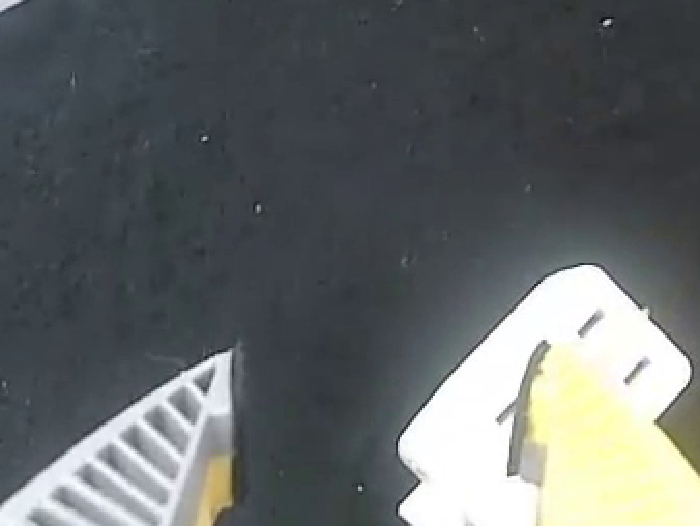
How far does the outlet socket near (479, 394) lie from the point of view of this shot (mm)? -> 168 millimetres
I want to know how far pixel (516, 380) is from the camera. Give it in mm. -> 168 millimetres
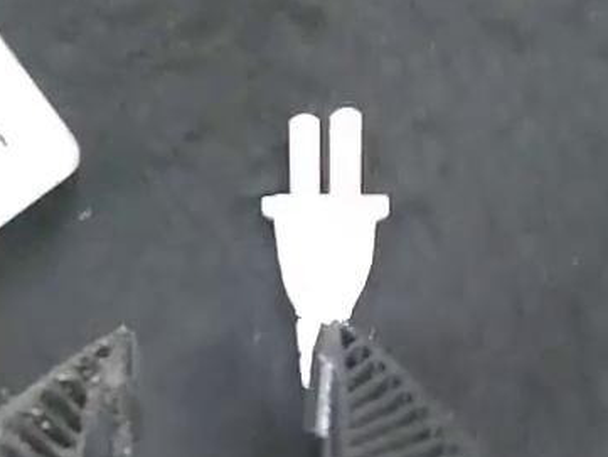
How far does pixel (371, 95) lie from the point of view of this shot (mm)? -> 157 millimetres
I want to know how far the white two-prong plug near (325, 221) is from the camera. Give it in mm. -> 149 millimetres
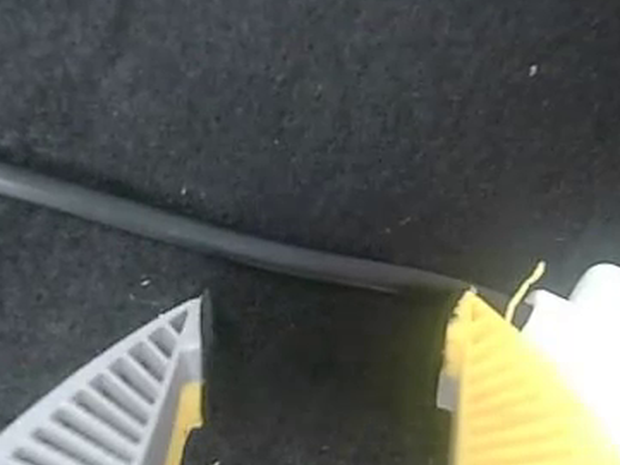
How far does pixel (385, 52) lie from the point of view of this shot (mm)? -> 119 millimetres
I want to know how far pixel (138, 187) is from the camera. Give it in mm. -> 120 millimetres
